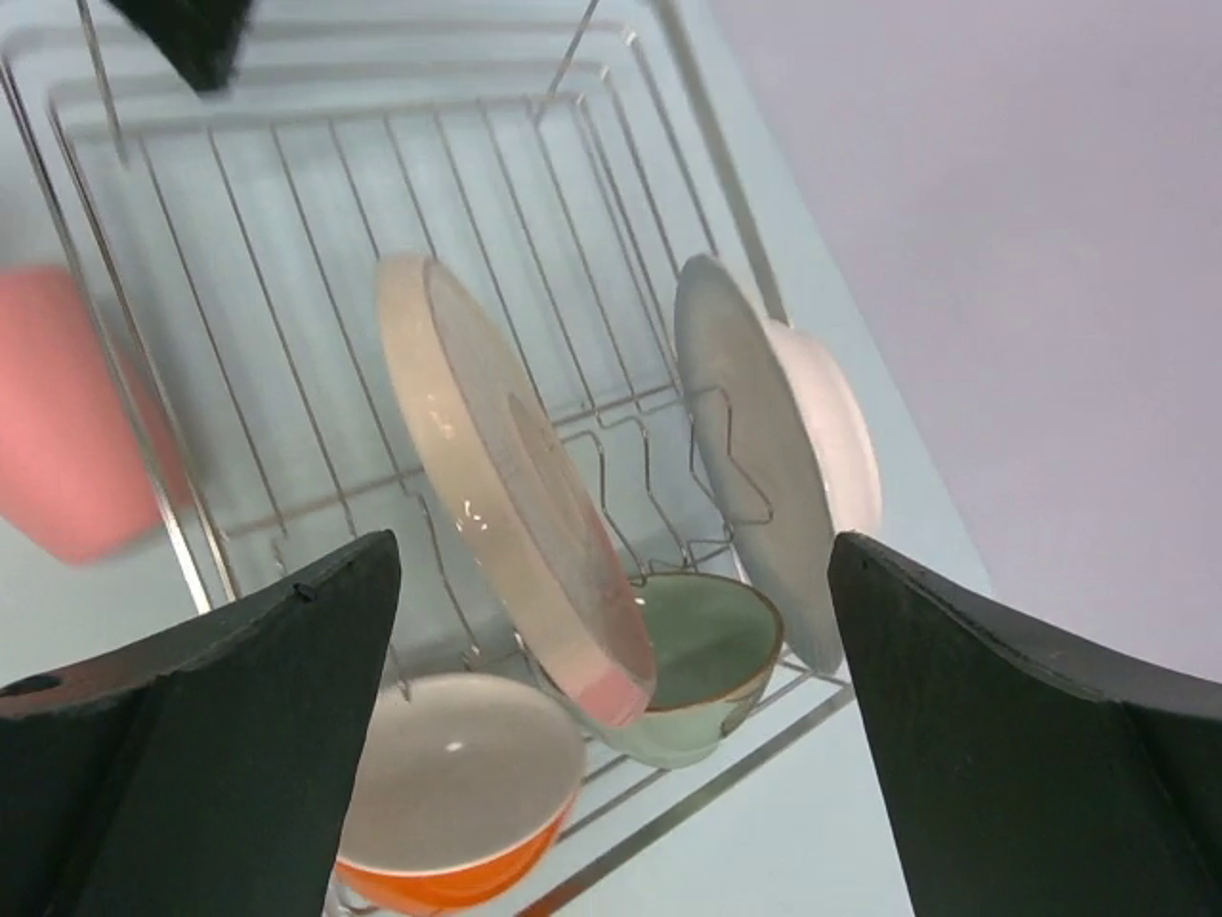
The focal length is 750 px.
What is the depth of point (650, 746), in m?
0.336
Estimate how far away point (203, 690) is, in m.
0.080
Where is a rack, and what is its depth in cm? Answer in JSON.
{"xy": [531, 151], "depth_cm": 48.2}
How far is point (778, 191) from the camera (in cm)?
57.1
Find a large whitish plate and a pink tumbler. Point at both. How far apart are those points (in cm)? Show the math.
Large whitish plate: pixel (499, 467), depth ~ 23.1 cm
Pink tumbler: pixel (73, 478), depth ~ 28.8 cm
Difference in the image plane ~ 17.7 cm
Depth difference = 28.8 - 23.1 = 5.7 cm
Straight-line distance = sqrt(difference in the image plane**2 + depth difference**2) = sqrt(17.7**2 + 5.7**2) = 18.6 cm
